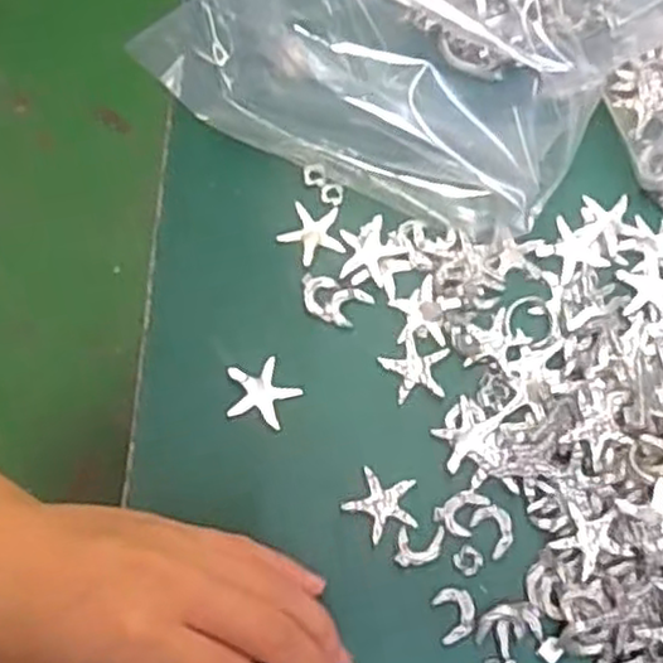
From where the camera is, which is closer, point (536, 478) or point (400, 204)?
point (536, 478)

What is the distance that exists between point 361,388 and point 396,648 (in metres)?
0.099

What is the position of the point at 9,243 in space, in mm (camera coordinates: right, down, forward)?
(-432, -118, 1176)

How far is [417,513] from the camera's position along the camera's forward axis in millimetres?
340

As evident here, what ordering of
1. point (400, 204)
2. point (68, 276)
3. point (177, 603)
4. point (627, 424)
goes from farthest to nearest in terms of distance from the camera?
point (68, 276)
point (400, 204)
point (627, 424)
point (177, 603)

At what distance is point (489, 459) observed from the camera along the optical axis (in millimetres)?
341

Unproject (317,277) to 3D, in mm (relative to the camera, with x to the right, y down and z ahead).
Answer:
(-6, -22, 365)

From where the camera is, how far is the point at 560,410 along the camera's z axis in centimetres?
33.8

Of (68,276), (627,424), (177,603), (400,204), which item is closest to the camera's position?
(177,603)

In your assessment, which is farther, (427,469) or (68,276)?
(68,276)

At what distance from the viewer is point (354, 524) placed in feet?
1.112

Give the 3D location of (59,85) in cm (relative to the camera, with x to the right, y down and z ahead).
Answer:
(-36.8, -33.4, 118.5)

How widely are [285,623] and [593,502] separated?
125 millimetres

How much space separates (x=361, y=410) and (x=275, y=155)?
0.117m

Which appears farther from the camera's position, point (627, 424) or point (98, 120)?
point (98, 120)

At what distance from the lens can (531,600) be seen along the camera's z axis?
0.330m

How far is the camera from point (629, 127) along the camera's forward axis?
387mm

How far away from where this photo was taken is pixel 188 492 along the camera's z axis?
13.49 inches

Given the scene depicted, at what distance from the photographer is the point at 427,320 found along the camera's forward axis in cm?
35.7

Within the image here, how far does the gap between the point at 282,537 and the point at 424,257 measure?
127 mm

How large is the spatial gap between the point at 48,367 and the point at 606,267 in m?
0.930

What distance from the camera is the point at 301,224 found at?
0.372 m

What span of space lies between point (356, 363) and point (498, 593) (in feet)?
0.338
